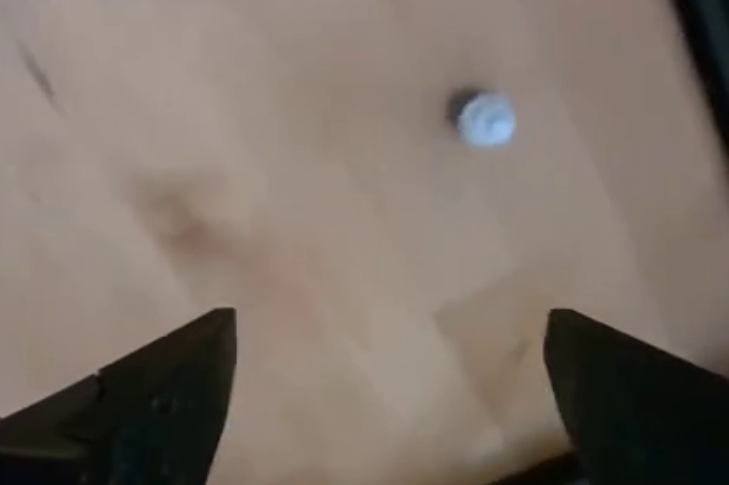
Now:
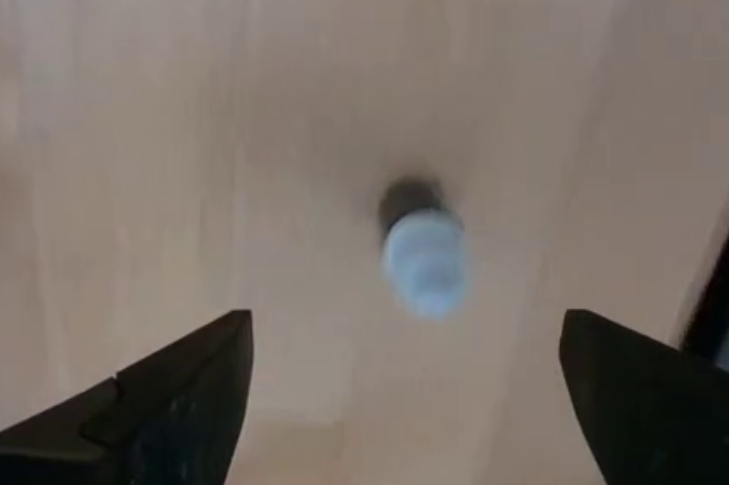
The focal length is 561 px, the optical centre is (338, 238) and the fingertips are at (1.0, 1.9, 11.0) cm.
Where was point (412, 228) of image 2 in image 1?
[471, 107]
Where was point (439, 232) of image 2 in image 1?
[486, 97]
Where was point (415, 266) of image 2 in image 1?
[481, 122]
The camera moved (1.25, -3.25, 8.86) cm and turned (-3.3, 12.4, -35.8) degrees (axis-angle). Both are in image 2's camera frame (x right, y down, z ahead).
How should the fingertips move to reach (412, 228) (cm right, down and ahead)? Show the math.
Match in image 1: (471, 107)
Lens distortion: small
Corrected for the turn = (471, 107) rotated by (3.3, -12.4, 35.8) degrees = (414, 144)
Parallax in y = 144 − 228 = -84 px
Pixels from centre = 144 − 238 = -94 px
Depth = (focal length × move down − pixels from centre × move ahead) ÷ parallax = (561 × (-3.25) − (-94) × 8.86) ÷ (-84) = (-1823.25 − (-832.84)) ÷ (-84) = -990.41 ÷ (-84) = 11.8 cm
Right of the camera = (x − centre x) × depth ÷ focal length = (412 − 338) × 11.8 ÷ 561 = 1.6 cm
Down from the camera = (y − centre y) × depth ÷ focal length = (228 − 238) × 11.8 ÷ 561 = -0.2 cm
From the fingertips = (right, down, depth) − fingertips = (1.6, -0.2, 11.8) − (1.0, 1.9, 11.0) = (0.6, -2.1, 0.8) cm
Between the fingers? no
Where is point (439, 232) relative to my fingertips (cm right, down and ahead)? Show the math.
Match in image 1: (486, 97)
Lens distortion: small
Corrected for the turn = (486, 97) rotated by (3.3, -12.4, 35.8) degrees = (431, 146)
Parallax in y = 146 − 232 = -86 px
Pixels from centre = 146 − 238 = -92 px
Depth = (focal length × move down − pixels from centre × move ahead) ÷ parallax = (561 × (-3.25) − (-92) × 8.86) ÷ (-86) = (-1823.25 − (-815.12)) ÷ (-86) = -1008.13 ÷ (-86) = 11.7 cm
Right of the camera = (x − centre x) × depth ÷ focal length = (439 − 338) × 11.7 ÷ 561 = 2.1 cm
Down from the camera = (y − centre y) × depth ÷ focal length = (232 − 238) × 11.7 ÷ 561 = -0.1 cm
From the fingertips = (right, down, depth) − fingertips = (2.1, -0.1, 11.7) − (1.0, 1.9, 11.0) = (1.1, -2.0, 0.7) cm
Between the fingers? maybe
